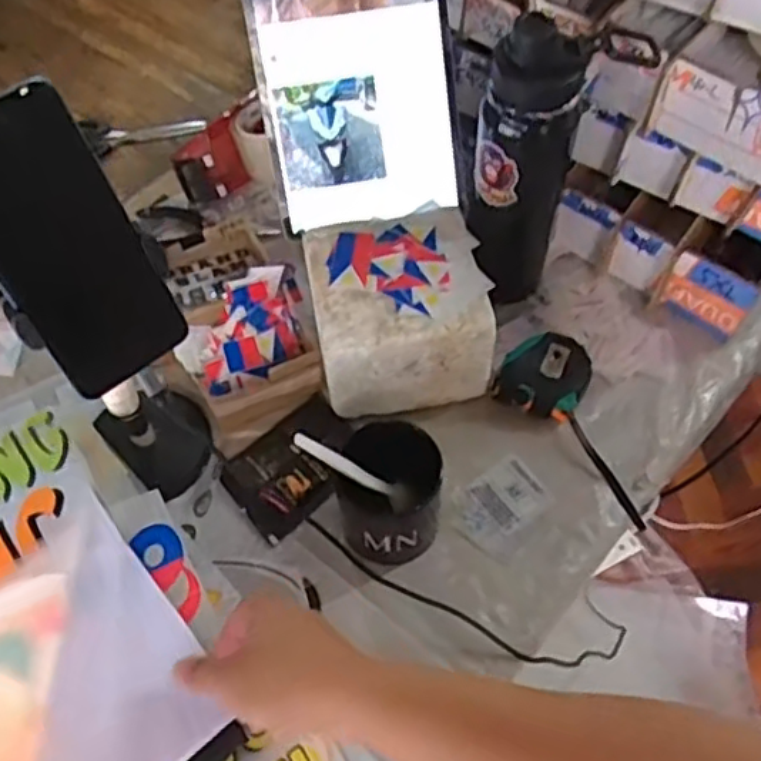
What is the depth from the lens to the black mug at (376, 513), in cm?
62.3
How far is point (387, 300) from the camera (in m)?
0.64
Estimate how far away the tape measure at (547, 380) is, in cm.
70.4
